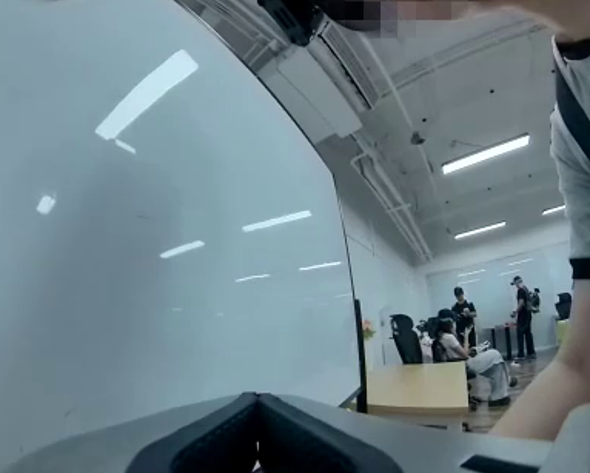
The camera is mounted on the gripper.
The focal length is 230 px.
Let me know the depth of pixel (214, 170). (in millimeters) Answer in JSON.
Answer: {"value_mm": 340}
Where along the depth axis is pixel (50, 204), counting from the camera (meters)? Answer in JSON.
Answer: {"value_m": 0.130}
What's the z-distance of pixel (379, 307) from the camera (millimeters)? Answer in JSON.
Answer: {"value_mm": 3111}
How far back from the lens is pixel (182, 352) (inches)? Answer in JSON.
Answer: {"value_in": 8.0}
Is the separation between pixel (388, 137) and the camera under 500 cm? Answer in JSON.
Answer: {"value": true}
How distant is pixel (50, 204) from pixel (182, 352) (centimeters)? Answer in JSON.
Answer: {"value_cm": 19.2}
